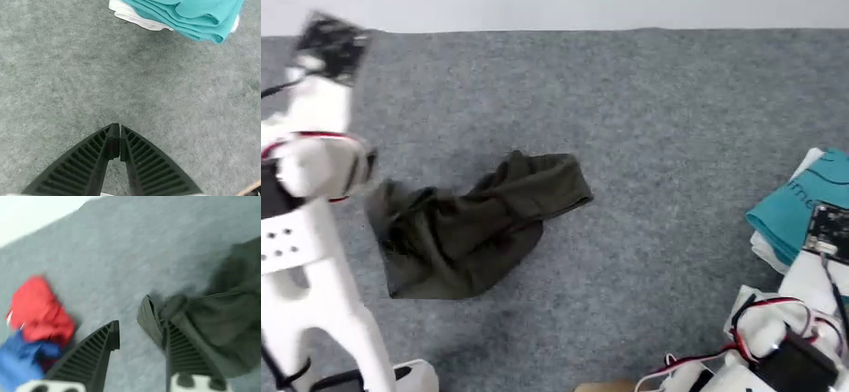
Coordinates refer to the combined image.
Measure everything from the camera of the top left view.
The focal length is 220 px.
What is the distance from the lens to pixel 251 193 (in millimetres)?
264

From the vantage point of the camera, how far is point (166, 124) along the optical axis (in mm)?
256

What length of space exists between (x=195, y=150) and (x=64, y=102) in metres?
0.158

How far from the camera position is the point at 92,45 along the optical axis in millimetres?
251

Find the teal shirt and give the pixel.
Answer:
(179,0)

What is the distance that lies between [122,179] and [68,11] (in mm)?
195

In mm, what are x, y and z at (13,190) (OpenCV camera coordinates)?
(-120, 95, 233)

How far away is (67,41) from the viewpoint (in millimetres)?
248

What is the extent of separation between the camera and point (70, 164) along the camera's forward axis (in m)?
0.100

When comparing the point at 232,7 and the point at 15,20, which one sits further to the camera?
the point at 15,20

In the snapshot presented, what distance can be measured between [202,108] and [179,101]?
0.097 ft

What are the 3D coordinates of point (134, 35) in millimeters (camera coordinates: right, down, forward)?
(4, -72, 256)

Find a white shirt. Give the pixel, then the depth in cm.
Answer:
(134, 17), 24.7 cm

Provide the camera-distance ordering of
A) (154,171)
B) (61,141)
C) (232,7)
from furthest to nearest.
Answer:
(61,141) > (232,7) > (154,171)

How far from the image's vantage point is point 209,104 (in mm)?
262

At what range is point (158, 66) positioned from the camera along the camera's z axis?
25.8 centimetres

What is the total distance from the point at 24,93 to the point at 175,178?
20.3 centimetres

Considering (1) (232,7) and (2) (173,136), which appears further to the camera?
(2) (173,136)

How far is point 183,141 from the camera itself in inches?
10.12
